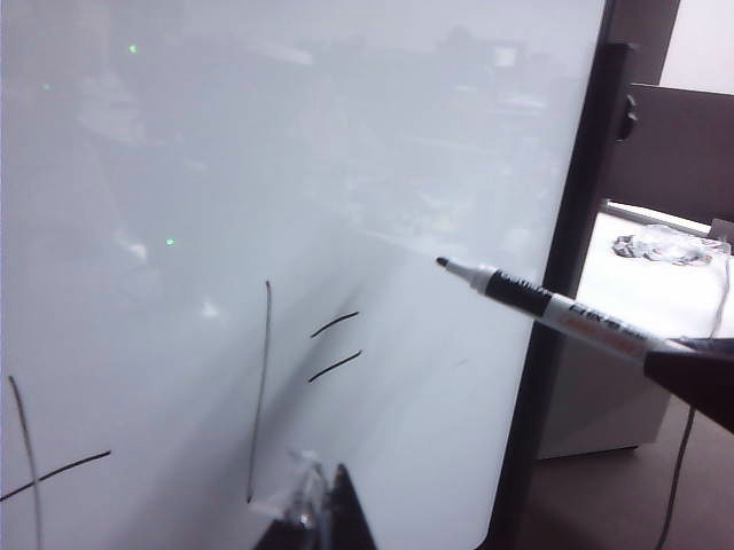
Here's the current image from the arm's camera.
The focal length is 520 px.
sideways offset of the whiteboard at 202,151 from fingertips = left 58 mm
lateral gap to the whitish marker pen at 554,309 = right 87 mm
up-down alignment to the whiteboard at 202,151, tool frame = up 25 mm
